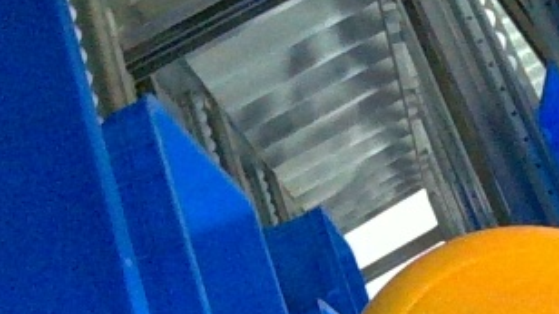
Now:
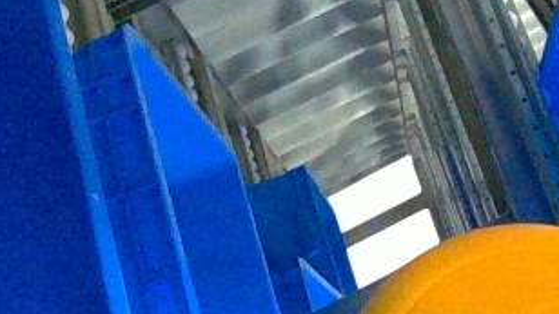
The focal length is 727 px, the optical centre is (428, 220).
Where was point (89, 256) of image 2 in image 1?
out of view
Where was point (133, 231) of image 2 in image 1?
[161, 287]
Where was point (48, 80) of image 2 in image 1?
[81, 159]
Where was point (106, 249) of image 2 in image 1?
[139, 310]
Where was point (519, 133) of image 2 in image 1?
[524, 170]
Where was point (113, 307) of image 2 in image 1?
out of view
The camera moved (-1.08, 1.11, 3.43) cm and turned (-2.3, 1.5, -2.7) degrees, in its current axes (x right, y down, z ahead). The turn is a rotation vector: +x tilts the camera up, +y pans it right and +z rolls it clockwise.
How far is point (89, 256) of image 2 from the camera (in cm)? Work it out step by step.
Same point in image 1: out of view, so can't triangulate
Depth by eye ≈ 35.8 cm
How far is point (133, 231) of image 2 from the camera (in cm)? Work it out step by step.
Same point in image 1: (161, 287)
Lens distortion: small
Corrected for the turn = (161, 287) rotated by (2.3, -1.5, 2.7) degrees = (138, 245)
Parallax in y = 245 - 231 = 14 px
Pixels from centre = 245 - 220 = 25 px
Depth = (focal length × move down - pixels from centre × move ahead) / parallax = (727 × 1.11 - 25 × 3.43) / 14 = (806.97 - 85.75) / 14 = 721.22 / 14 = 51.5 cm
